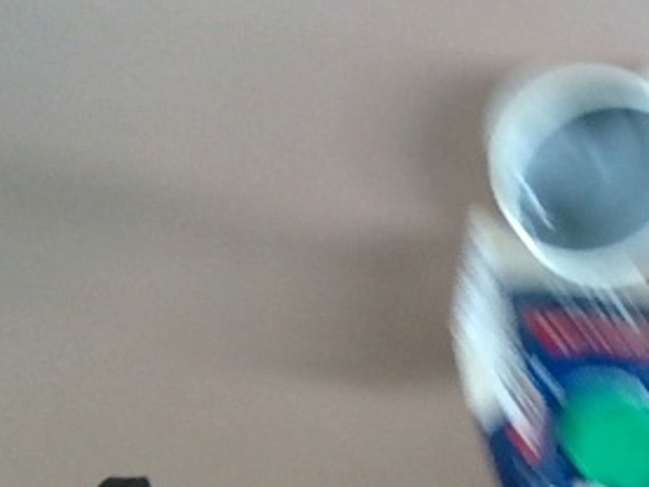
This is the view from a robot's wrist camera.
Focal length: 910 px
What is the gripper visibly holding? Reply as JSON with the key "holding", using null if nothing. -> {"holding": null}
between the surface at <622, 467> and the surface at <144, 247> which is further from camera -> The surface at <144, 247>.
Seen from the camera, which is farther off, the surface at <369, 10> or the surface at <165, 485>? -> The surface at <165, 485>.
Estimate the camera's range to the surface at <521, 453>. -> ~29.7 cm.
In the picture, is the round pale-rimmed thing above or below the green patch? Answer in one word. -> Above
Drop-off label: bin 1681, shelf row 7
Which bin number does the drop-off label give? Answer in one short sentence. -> The label gives bin 1681.
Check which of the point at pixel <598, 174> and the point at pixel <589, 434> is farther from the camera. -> The point at pixel <598, 174>.
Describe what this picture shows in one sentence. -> A blurry view of a plain beige-grey surface, with a round white-rimmed thing with a grey middle and a blue, red, white and green item at the right edge, and a small black tip at the bottom left.
